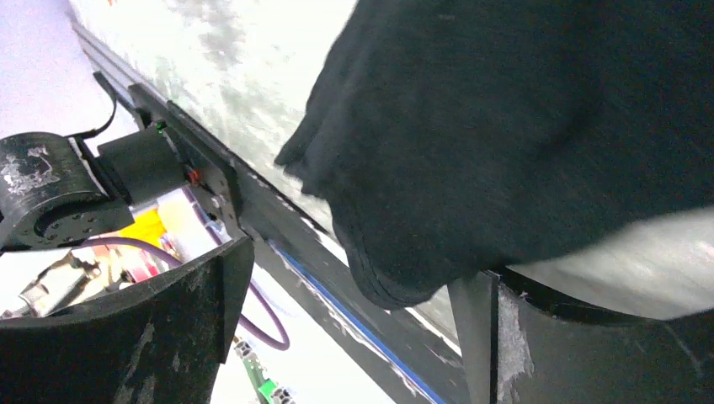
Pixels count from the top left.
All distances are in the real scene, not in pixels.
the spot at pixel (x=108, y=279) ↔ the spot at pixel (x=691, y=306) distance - 1467 millimetres.
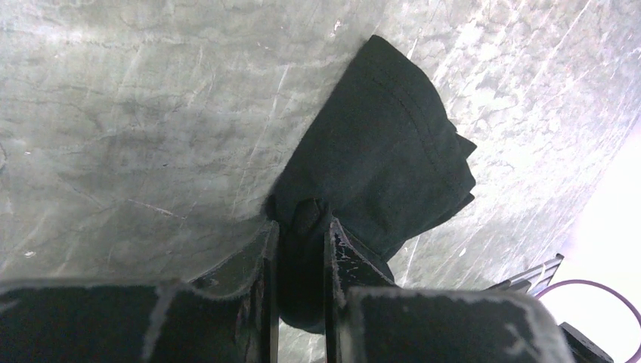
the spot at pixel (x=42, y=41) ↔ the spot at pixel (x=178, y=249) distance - 80 millimetres.
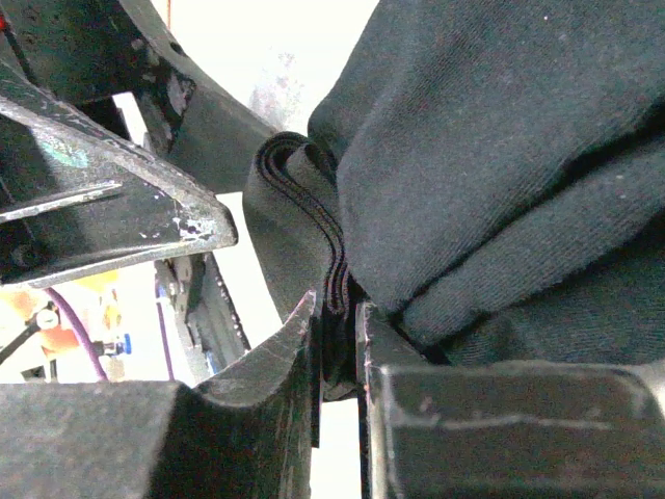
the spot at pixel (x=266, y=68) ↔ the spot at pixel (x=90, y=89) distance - 78 millimetres.
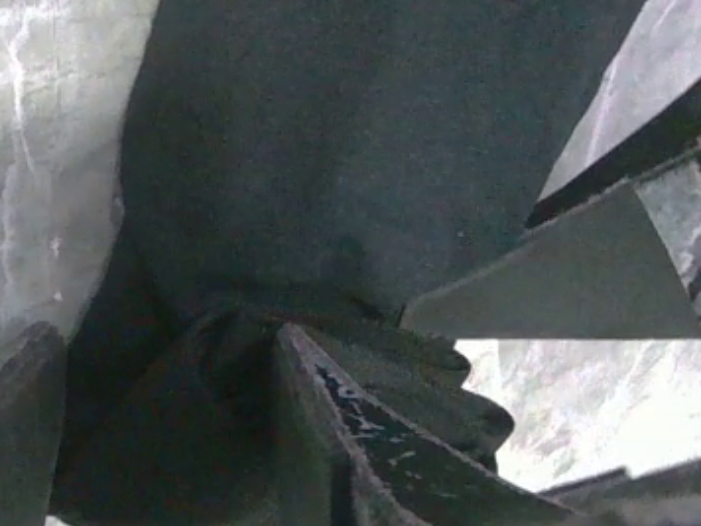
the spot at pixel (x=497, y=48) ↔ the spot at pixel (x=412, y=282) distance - 47 millimetres.
